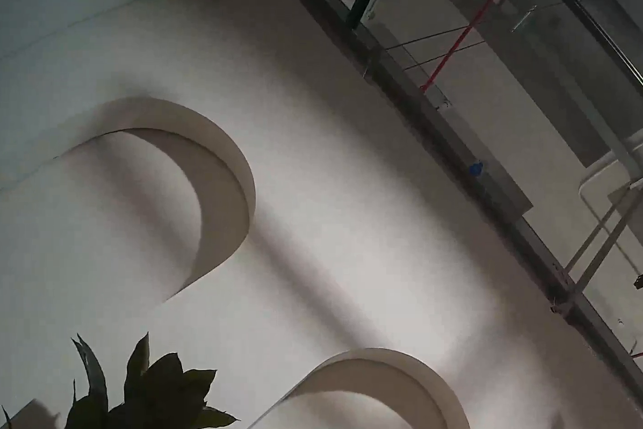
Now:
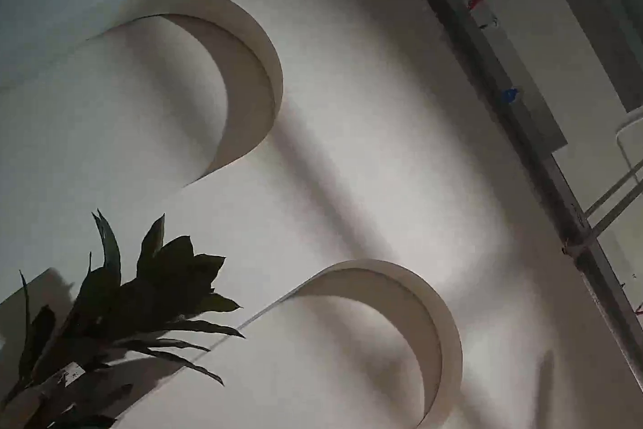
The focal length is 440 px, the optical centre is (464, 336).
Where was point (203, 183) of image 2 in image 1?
[185, 295]
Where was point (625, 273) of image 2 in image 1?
[613, 320]
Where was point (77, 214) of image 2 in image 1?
[57, 339]
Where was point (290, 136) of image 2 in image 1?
[268, 237]
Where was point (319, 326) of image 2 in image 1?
[320, 425]
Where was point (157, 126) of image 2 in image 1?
[131, 242]
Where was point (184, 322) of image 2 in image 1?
out of view
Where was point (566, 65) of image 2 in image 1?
[521, 133]
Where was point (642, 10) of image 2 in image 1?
[584, 69]
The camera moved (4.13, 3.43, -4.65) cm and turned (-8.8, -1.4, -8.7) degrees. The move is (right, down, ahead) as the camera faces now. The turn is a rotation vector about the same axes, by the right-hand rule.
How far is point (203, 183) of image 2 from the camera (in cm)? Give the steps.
Same point in image 1: (185, 295)
Lens distortion: too large to triangulate
Estimated depth: about 140.5 cm
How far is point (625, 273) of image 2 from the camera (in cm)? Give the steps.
Same point in image 1: (613, 320)
Lens distortion: small
Without the rotation = (613, 320) rotated by (8.8, 1.4, 8.7) degrees = (633, 276)
Parallax in x = 633 - 625 = 8 px, too small to triangulate
Estimated depth: about 449.3 cm
